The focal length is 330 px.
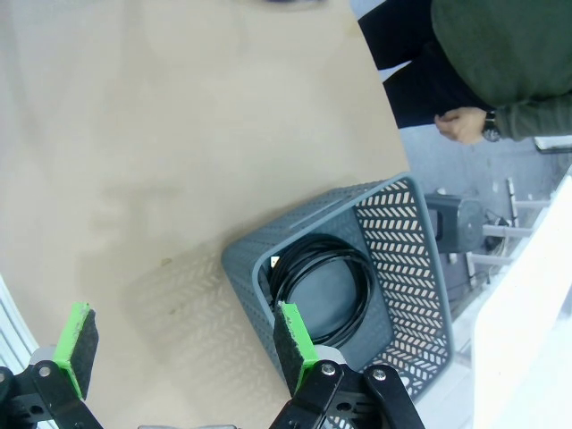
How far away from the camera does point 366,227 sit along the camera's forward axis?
1.379 ft

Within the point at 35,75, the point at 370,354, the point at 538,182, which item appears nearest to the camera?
the point at 35,75

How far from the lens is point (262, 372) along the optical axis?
1.200 feet

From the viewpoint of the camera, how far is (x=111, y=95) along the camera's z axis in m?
0.355

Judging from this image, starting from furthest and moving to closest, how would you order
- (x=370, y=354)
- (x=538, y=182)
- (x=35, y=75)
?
1. (x=538, y=182)
2. (x=370, y=354)
3. (x=35, y=75)

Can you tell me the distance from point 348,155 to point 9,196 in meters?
0.425

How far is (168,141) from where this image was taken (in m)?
0.367

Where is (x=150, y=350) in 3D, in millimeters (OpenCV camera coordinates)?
(-162, 156, 362)

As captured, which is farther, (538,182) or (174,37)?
(538,182)

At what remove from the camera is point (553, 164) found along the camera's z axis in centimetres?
180.8

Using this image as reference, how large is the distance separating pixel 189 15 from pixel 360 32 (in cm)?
23.1

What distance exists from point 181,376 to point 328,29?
482 mm

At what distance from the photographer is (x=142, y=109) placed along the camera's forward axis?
1.202 ft

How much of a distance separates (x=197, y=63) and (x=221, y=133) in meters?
0.102

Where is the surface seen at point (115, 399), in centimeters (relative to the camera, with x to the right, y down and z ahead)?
(-22.4, 23.8, 35.9)

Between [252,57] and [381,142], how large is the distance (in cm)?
19.0

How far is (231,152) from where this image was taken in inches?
14.47

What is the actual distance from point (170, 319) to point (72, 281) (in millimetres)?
134

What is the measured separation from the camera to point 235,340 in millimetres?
366

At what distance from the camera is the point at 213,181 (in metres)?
0.367

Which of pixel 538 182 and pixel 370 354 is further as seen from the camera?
pixel 538 182

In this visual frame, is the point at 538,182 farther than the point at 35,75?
Yes

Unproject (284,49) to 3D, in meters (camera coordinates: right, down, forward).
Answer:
(0.005, -0.219, 0.370)
